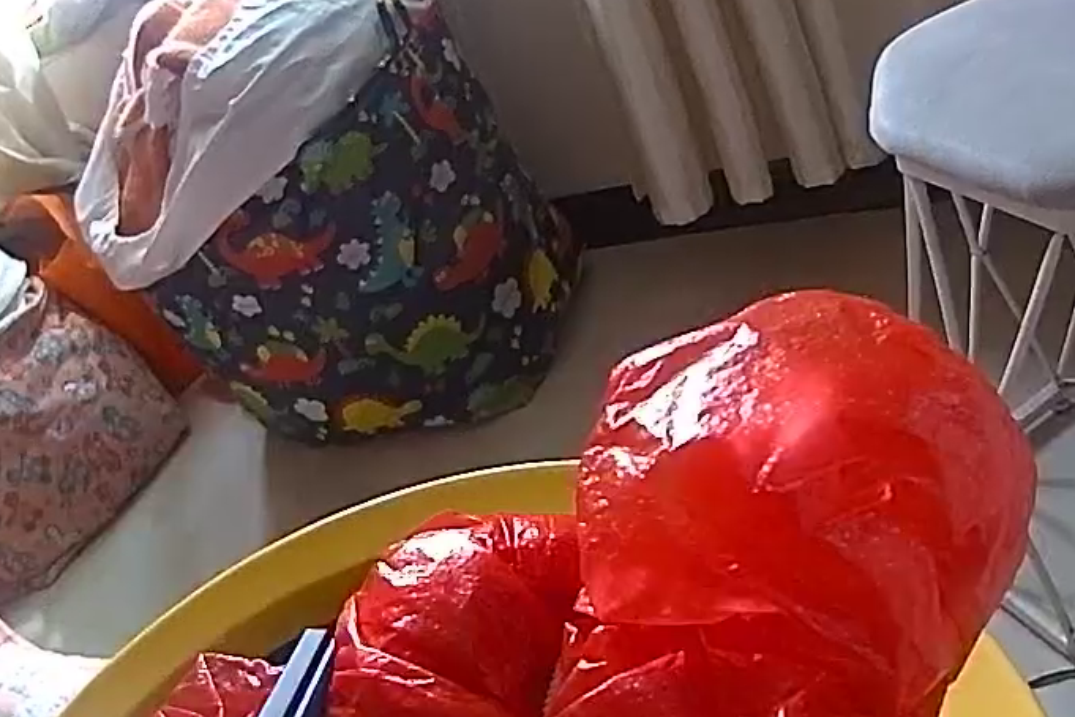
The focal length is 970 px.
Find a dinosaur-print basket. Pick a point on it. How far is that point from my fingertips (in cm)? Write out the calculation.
Where the fingertips would meet: at (596, 682), depth ≈ 12.9 cm
Dinosaur-print basket: at (398, 280), depth ≈ 108.3 cm
Ahead = object depth − fingertip depth = 108.3 − 12.9 = 95.4 cm
Right of the fingertips ≈ -21.7 cm
Down from the fingertips ≈ -18.9 cm
Straight-line distance = √(ahead² + right² + down²) = √(95.4² + (-21.7)² + (-18.9)²) = 99.6 cm
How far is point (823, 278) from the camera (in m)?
1.185
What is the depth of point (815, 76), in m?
1.071
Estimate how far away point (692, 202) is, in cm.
117.2
